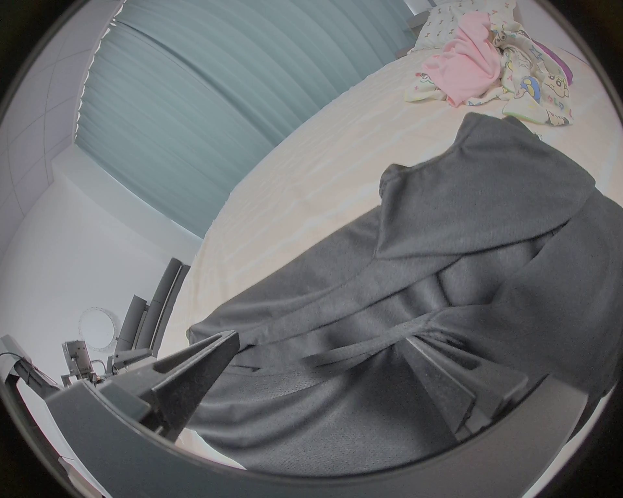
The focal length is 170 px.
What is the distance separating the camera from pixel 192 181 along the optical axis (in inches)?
59.94

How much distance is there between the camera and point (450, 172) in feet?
0.34

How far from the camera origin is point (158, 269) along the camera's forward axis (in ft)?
5.31

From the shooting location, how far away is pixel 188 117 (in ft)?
3.38

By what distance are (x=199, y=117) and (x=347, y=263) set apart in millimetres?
1777

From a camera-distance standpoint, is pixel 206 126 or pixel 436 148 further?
pixel 206 126

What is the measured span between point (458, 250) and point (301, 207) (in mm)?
227

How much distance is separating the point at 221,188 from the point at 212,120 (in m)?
0.71

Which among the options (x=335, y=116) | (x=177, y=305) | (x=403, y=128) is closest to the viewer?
(x=403, y=128)

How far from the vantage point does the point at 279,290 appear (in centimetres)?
18.1

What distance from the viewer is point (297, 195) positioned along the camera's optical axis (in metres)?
0.31

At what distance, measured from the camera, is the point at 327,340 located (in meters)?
0.12

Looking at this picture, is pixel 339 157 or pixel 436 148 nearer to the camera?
pixel 436 148

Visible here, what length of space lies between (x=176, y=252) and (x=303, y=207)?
7.681ft

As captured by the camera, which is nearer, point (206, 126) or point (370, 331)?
point (370, 331)

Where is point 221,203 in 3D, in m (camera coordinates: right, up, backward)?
(-1.038, 0.538, -1.778)

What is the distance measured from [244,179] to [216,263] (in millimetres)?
959

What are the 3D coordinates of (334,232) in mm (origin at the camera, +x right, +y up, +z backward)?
(25, 18, -176)

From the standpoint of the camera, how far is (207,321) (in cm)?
27.0

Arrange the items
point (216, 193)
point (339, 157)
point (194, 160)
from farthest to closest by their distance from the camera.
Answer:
point (216, 193) → point (194, 160) → point (339, 157)

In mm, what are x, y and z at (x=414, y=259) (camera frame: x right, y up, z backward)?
(68, -7, -100)

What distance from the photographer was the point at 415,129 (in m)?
0.18

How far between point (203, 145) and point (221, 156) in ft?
0.67
